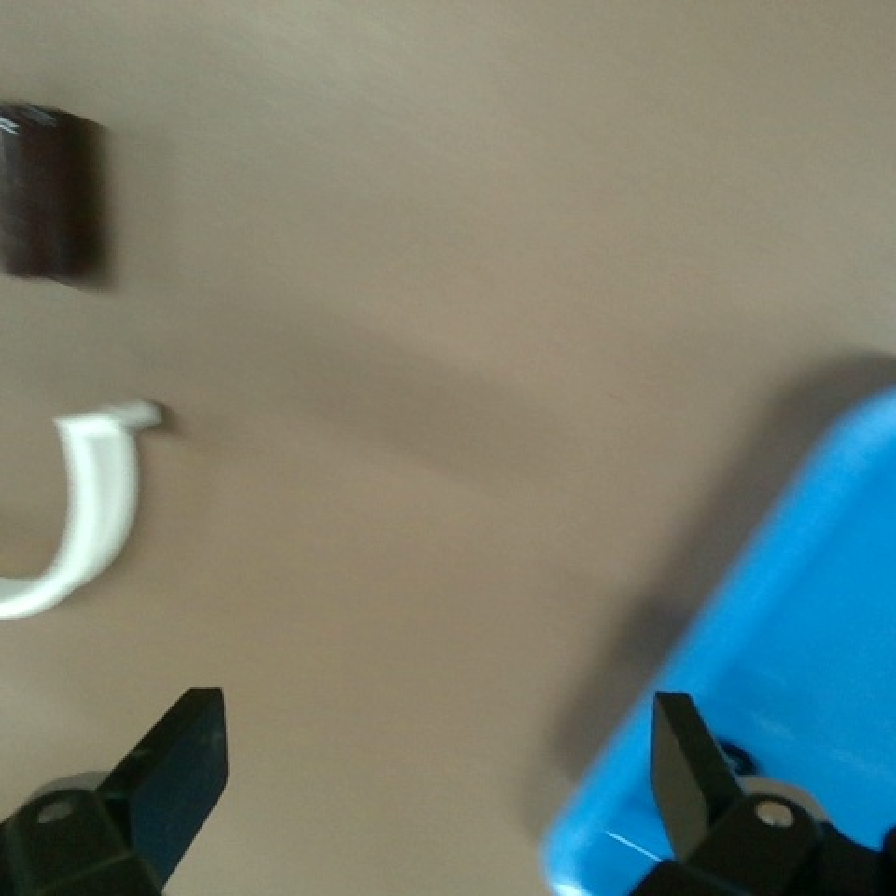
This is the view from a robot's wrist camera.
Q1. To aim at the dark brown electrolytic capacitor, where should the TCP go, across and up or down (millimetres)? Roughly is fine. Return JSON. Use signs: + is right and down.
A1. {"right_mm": -153, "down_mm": -165}

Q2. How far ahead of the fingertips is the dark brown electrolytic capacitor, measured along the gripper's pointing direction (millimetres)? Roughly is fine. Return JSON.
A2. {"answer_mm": 112}

